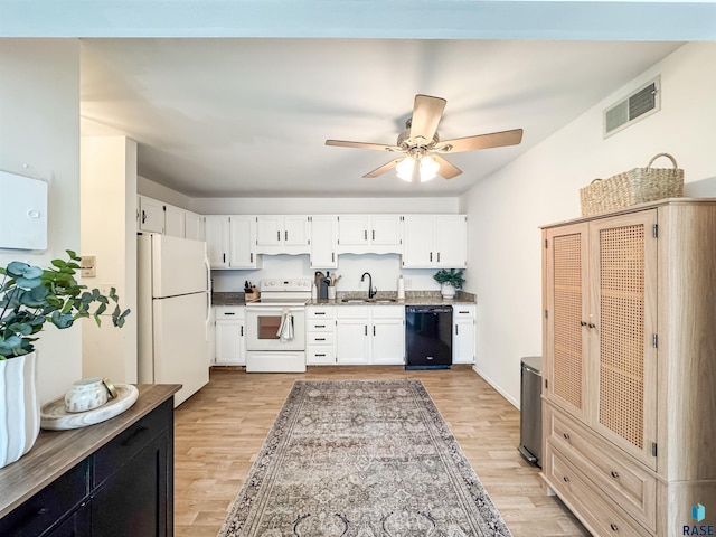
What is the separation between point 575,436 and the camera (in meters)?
1.69

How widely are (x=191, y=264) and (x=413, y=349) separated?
290 cm

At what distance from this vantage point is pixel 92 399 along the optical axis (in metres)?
1.11

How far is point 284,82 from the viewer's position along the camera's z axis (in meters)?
1.81

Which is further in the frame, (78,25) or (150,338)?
(150,338)

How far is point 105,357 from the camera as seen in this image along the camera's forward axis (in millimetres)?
2414

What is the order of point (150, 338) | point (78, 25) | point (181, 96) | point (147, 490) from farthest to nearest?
point (150, 338)
point (181, 96)
point (147, 490)
point (78, 25)

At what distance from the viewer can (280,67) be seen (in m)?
1.68

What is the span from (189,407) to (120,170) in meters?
2.33

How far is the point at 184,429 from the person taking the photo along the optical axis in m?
2.77

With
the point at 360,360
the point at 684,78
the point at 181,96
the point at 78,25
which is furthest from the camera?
the point at 360,360

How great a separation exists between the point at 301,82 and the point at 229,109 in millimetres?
617

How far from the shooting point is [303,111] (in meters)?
2.14

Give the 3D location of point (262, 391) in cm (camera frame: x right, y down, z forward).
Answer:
(-110, 141, 362)

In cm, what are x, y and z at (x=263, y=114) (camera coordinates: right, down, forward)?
(-66, -107, 219)

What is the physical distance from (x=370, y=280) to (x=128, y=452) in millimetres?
3853

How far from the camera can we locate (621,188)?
146 cm

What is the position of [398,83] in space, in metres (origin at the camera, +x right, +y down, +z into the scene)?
(0.24, -1.07, 1.81)

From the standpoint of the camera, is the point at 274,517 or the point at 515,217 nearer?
the point at 274,517

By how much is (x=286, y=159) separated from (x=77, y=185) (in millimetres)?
1893

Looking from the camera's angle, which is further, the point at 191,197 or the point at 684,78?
the point at 191,197

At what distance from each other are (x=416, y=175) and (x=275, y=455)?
302cm

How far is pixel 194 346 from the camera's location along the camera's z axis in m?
3.27
